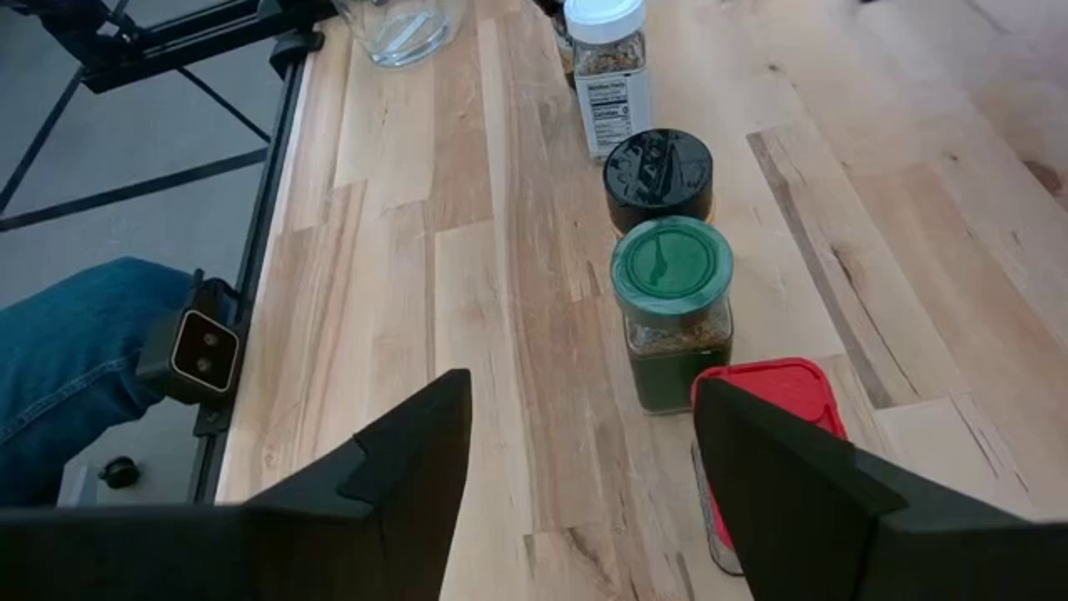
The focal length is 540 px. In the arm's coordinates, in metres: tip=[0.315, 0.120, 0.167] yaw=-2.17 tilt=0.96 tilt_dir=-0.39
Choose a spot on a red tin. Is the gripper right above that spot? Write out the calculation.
Red tin: at (791, 386)
Going straight down, the gripper lands at: (664, 541)
Gap right in the image: about 0.056 m
Gap up in the image: about 0.036 m
Image right, in the arm's axes = (cos(yaw), sin(yaw)) = (cos(-2.17), sin(-2.17)) = (-0.564, -0.826)
Image up, in the arm's axes = (-sin(yaw), cos(yaw)) = (0.826, -0.564)
Move = gap right * image right + gap up * image up = 0.056 * (-0.564, -0.826) + 0.036 * (0.826, -0.564) = (-0.002, -0.067) m
Target = tip + move = (0.315, 0.120) + (-0.002, -0.067) = (0.313, 0.053) m
Distance to move = sqrt((-0.002)^2 + (-0.067)^2) = 0.067 m
Lined up (within 0.02 m)? 0.067 >= 0.02, so no
